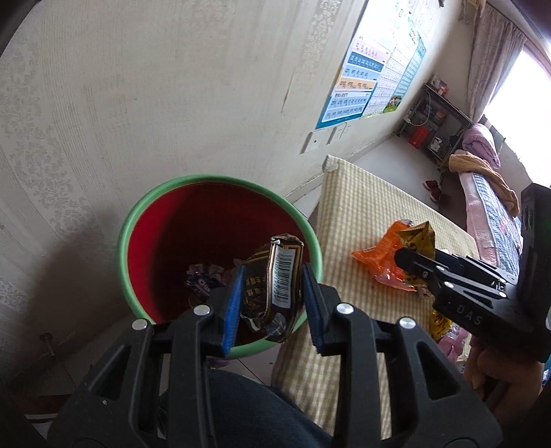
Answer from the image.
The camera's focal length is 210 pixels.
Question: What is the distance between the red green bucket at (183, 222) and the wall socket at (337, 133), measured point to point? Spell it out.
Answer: six hundred ninety-one millimetres

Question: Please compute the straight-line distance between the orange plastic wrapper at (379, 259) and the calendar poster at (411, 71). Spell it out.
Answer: one thousand three hundred eighty-seven millimetres

